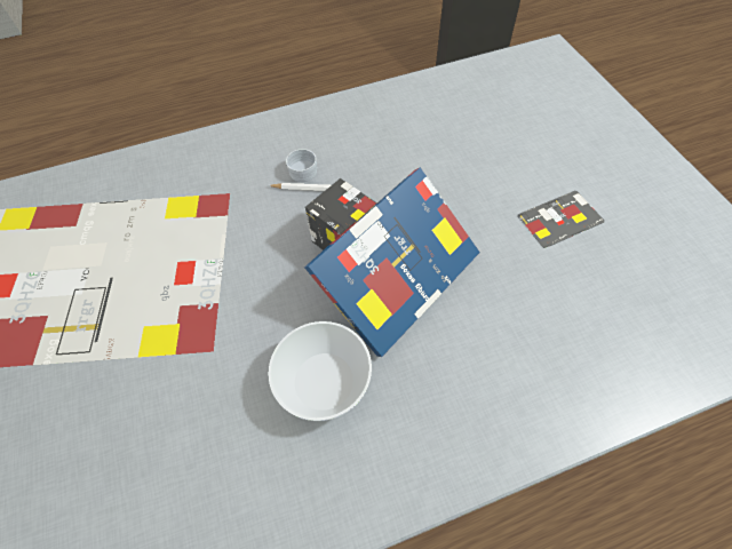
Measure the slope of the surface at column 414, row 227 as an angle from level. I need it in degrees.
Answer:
38 deg
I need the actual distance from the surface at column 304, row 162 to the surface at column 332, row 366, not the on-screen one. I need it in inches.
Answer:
11 in
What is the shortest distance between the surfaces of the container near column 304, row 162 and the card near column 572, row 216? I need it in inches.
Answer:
10 in
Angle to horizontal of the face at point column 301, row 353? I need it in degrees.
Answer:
56 deg
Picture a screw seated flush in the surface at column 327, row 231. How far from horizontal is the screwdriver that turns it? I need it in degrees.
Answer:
1 deg
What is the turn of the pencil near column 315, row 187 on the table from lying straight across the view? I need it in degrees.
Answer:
5 deg
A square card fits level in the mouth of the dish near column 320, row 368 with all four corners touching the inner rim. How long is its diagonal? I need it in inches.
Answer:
3 in
